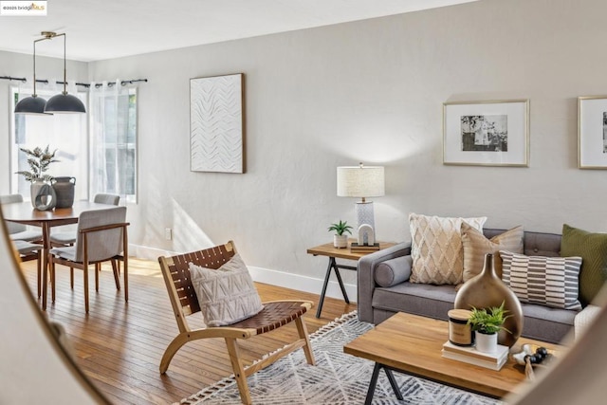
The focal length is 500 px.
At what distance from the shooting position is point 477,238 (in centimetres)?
216

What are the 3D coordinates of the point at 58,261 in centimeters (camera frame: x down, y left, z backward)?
(29, 120, -246)

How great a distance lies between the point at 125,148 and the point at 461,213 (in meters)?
2.68

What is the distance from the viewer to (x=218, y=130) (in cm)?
344

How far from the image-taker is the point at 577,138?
6.11ft

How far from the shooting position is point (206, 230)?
11.8 ft

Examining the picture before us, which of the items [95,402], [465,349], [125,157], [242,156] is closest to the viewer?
[95,402]

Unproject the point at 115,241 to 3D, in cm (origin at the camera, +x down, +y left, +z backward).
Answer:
(22, 105, -281)

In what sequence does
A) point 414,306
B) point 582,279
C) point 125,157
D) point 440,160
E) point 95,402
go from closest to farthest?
point 95,402 < point 582,279 < point 414,306 < point 440,160 < point 125,157

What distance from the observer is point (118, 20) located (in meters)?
2.71

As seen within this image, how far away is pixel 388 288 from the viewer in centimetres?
221

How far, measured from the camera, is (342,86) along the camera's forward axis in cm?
287

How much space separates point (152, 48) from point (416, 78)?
2.02m

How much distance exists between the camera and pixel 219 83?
339 cm

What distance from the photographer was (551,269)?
5.86 ft

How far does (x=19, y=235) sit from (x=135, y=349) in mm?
1599

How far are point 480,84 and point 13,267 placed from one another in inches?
87.8

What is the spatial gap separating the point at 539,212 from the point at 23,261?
2110 millimetres

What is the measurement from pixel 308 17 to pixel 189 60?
1.20m

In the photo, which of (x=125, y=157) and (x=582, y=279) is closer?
(x=582, y=279)

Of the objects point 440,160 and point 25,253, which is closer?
point 25,253

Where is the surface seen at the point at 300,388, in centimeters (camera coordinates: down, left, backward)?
(65, 1, -176)

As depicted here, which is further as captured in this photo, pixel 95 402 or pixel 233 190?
pixel 233 190
